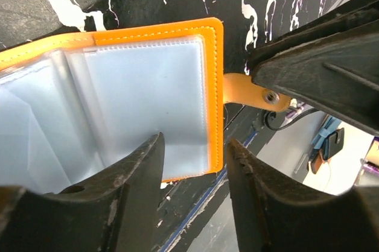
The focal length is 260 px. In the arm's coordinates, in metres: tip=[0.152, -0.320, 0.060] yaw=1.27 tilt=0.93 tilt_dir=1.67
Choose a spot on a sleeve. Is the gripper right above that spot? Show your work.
Sleeve: pixel (139, 95)
Where the gripper would land: (193, 141)
Gap right in the picture ~ -0.019 m
Gap up in the picture ~ 0.032 m
Picture right, in the arm's axes = (cos(yaw), sin(yaw)) = (cos(1.27), sin(1.27)) = (0.296, 0.955)
Picture up, in the arm's axes = (-sin(yaw), cos(yaw)) = (-0.955, 0.296)
Move = gap right * picture right + gap up * picture up = -0.019 * (0.296, 0.955) + 0.032 * (-0.955, 0.296) = (-0.036, -0.009) m
New position = tip + move = (0.152, -0.320) + (-0.036, -0.009) = (0.116, -0.329) m
Distance to move = sqrt((-0.036)**2 + (-0.009)**2) = 0.037 m
Lined up (within 0.02 m)? 0.037 >= 0.02, so no
